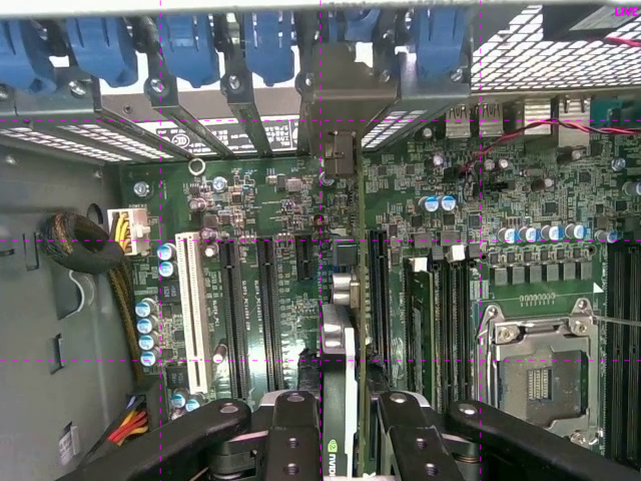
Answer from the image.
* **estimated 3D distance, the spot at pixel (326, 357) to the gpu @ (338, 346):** 0.6 centimeters
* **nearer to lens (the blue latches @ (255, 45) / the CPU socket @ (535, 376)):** the blue latches
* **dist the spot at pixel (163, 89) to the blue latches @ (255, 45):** 2.9 centimeters
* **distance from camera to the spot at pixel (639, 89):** 19.2 centimeters
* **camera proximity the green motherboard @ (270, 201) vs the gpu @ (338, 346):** the gpu
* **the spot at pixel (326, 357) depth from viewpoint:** 13.7 centimeters
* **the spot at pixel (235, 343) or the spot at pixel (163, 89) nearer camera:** the spot at pixel (163, 89)
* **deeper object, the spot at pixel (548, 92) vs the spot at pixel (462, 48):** the spot at pixel (548, 92)
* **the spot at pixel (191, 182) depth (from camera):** 21.6 centimeters
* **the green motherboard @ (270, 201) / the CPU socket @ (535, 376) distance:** 18.9 centimeters
